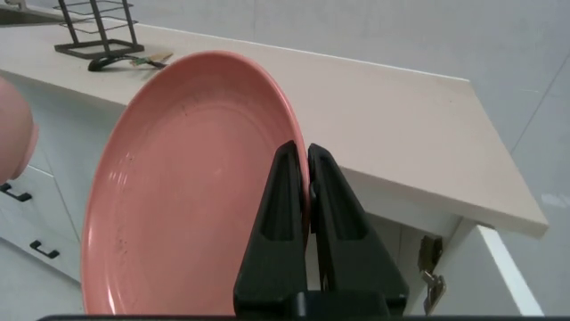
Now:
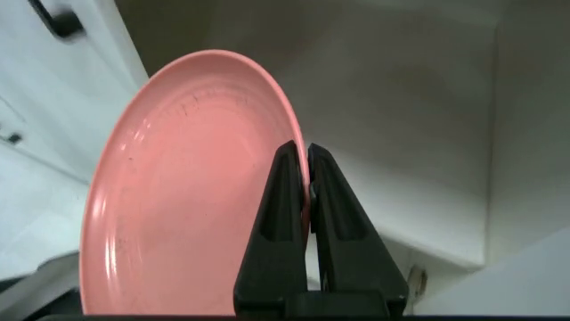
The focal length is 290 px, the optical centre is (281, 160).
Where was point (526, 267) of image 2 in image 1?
out of view
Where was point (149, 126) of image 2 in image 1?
moved
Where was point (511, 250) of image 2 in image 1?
out of view
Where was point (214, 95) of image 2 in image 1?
moved
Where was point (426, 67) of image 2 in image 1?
hidden
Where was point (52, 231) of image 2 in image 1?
out of view
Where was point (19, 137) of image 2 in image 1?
[59, 254]
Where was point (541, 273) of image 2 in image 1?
out of view
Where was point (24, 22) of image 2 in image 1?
hidden
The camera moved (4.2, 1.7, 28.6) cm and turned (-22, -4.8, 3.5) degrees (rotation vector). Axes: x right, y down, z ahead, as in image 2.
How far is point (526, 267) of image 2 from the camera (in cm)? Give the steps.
Same point in image 1: out of view, so can't triangulate
Depth by eye ≈ 21.9 cm
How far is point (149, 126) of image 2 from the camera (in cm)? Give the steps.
Same point in image 1: it moved, so can't triangulate
Depth by eye ≈ 18.1 cm
